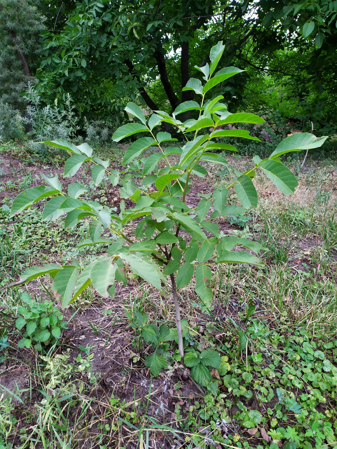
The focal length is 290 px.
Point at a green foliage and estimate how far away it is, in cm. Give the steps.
Location: (159, 201)
Endpoints: (19, 282), (323, 138)
Apparent size = sqrt((323 - 19)^2 + (282 - 138)^2) = 336 px
Actual size: about 70.8 cm
Distance from the camera = focal length * actual size / apparent size = 290 * 70.8 / 336 = 61.1 cm
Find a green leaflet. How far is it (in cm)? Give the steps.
Location: (298, 143)
Endpoints: (269, 156), (327, 136)
Apparent size = sqrt((327 - 269)^2 + (156 - 136)^2) = 61 px
Actual size: about 11.8 cm
Distance from the camera = focal length * actual size / apparent size = 290 * 11.8 / 61 = 56.1 cm
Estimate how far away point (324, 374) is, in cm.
91.6
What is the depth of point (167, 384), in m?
0.899
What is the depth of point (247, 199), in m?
0.604
